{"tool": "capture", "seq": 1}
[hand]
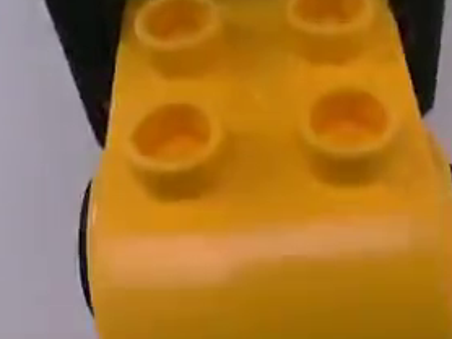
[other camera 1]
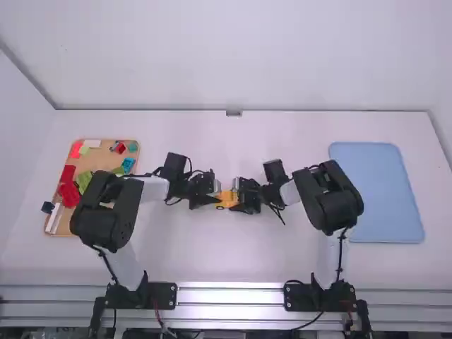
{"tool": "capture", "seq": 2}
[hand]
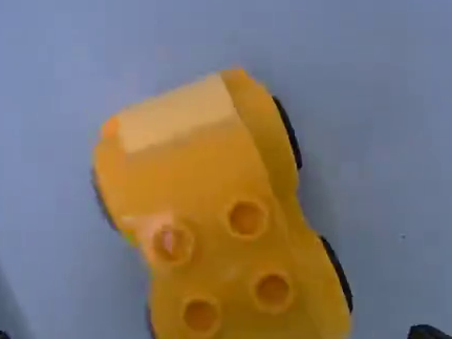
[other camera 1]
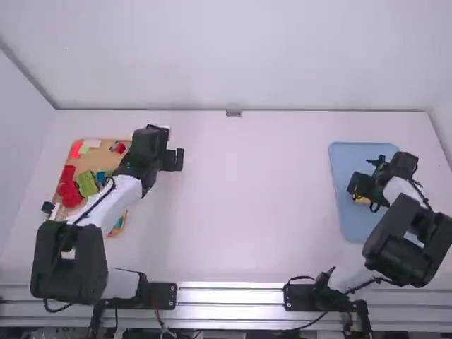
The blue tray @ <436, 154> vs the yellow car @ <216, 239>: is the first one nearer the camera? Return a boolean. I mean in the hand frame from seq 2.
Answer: false
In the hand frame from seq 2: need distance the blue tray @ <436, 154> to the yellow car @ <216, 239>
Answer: ~93 millimetres
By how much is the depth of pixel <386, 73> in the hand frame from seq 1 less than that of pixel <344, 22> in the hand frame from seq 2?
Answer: 86 millimetres
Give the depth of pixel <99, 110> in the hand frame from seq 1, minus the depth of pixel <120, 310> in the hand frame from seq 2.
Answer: -67 millimetres
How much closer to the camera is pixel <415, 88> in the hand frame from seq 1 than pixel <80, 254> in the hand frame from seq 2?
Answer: 69 millimetres
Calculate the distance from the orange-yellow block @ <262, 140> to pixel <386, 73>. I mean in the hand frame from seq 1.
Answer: ~15 millimetres
